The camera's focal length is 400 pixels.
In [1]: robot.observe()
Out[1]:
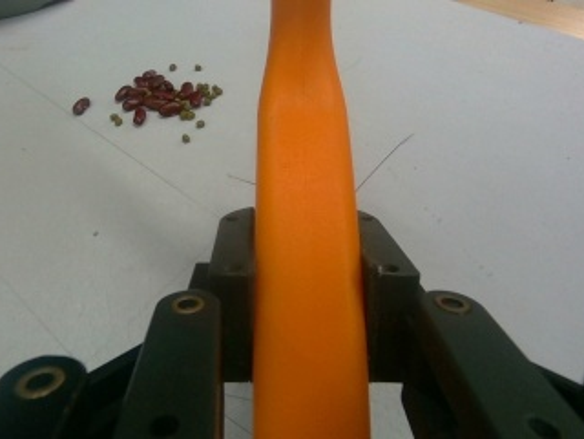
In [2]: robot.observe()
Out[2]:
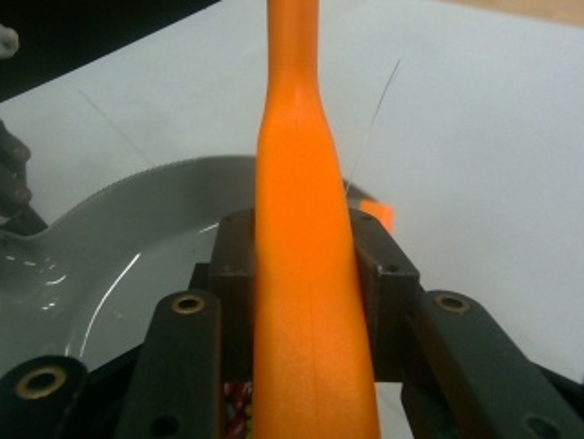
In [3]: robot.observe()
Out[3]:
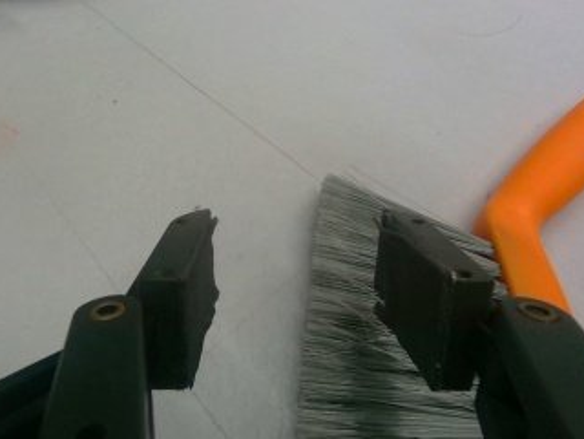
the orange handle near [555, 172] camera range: 16.4 cm.
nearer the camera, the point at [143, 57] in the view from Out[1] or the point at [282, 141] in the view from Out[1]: The point at [282, 141] in the view from Out[1].
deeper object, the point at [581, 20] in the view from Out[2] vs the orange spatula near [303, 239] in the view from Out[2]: The point at [581, 20] in the view from Out[2].
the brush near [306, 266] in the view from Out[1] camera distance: 8.1 cm.
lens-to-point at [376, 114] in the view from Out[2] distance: 26.5 cm.
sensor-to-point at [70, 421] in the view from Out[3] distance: 4.5 cm.
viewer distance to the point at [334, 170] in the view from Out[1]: 9.0 cm.
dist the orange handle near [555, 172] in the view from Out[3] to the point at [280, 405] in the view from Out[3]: 13.8 cm.
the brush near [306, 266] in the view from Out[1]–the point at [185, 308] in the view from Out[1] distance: 2.6 cm.
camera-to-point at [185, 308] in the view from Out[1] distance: 7.0 cm.
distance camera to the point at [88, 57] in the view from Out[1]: 28.6 cm.
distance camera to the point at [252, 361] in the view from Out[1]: 7.8 cm.
